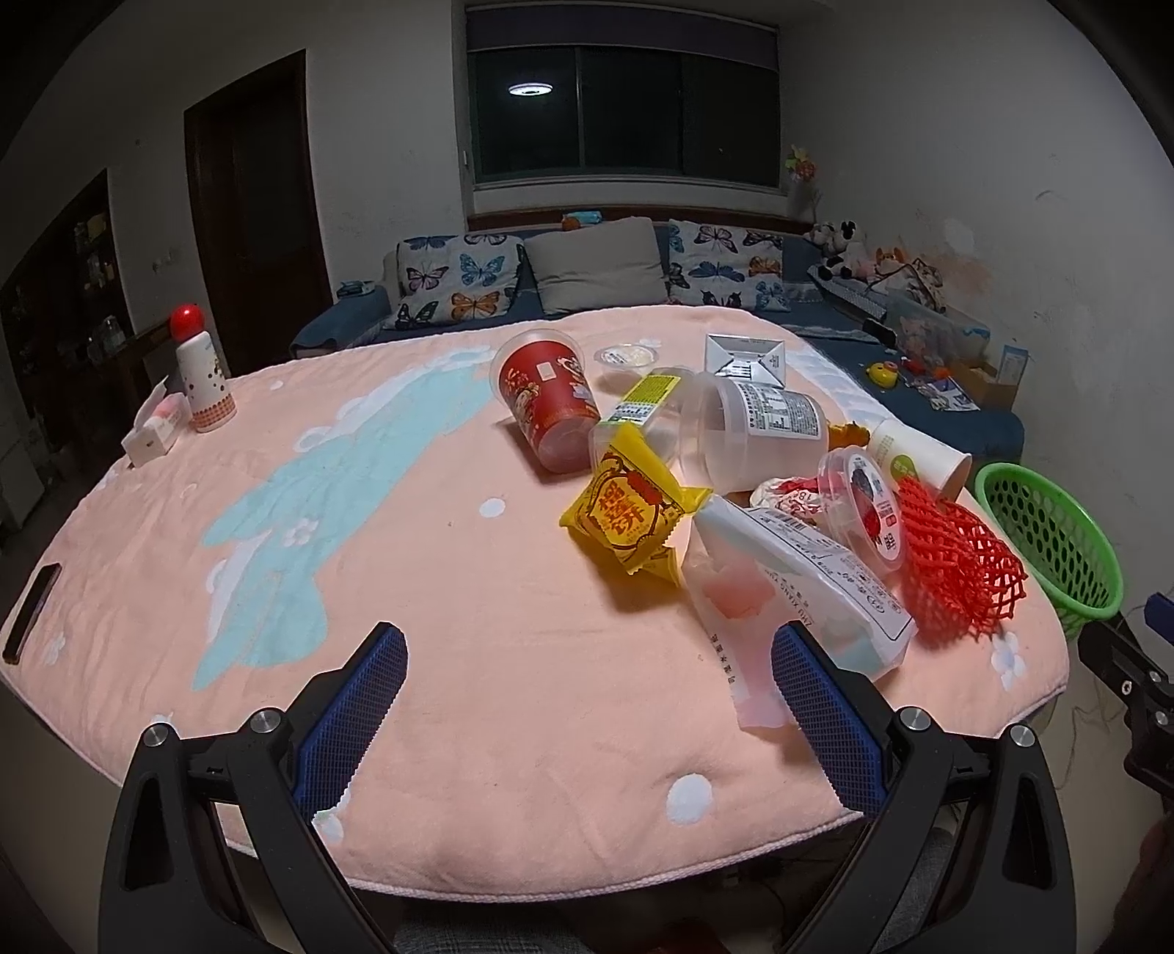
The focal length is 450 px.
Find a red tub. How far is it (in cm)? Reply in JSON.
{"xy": [545, 395], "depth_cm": 34.4}
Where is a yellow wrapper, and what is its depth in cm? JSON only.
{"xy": [632, 514], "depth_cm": 24.2}
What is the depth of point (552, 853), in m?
0.151
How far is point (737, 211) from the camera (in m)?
2.351
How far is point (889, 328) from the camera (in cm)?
150.2
